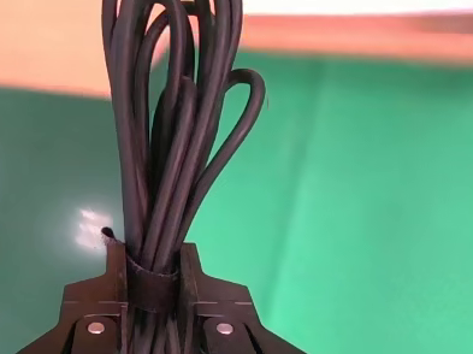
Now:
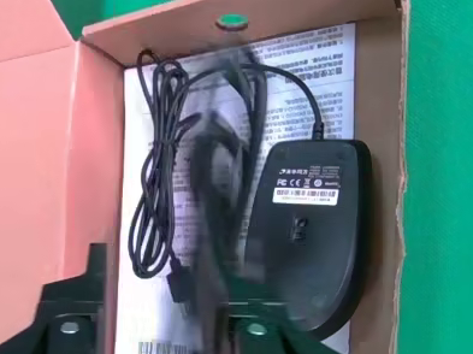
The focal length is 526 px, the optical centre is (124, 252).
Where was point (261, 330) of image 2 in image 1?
on the gripper
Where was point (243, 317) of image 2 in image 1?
on the gripper
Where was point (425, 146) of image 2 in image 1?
out of view
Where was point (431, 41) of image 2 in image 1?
out of view
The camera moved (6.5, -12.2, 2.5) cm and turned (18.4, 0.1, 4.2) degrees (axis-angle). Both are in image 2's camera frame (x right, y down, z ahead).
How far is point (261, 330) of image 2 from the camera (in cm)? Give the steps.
In image 1: it moves with the camera, so can't triangulate
Depth by eye ≈ 12.2 cm
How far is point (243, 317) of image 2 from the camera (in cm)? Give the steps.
In image 1: it moves with the camera, so can't triangulate
Depth by eye ≈ 12.7 cm
